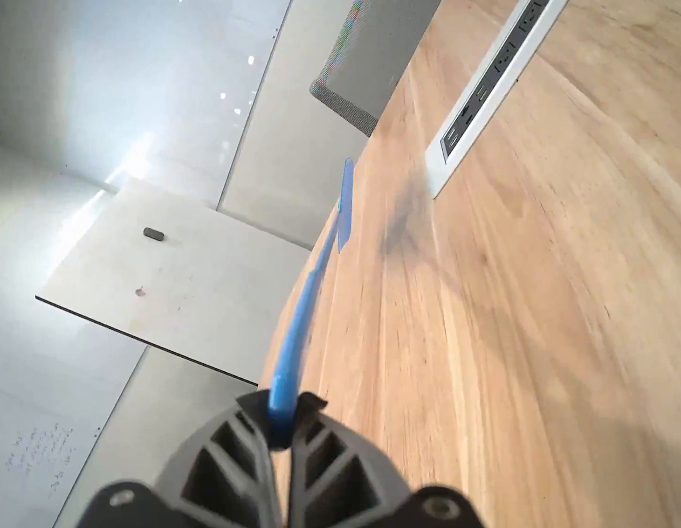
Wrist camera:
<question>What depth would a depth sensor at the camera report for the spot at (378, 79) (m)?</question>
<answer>1.19 meters</answer>
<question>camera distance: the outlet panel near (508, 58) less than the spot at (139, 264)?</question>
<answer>yes</answer>
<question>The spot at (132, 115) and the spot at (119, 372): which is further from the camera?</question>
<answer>the spot at (132, 115)</answer>
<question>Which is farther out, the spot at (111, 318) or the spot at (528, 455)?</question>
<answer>the spot at (111, 318)</answer>
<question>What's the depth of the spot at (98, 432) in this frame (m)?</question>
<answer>1.97 meters</answer>
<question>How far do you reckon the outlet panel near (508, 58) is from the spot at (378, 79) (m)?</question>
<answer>0.81 meters</answer>
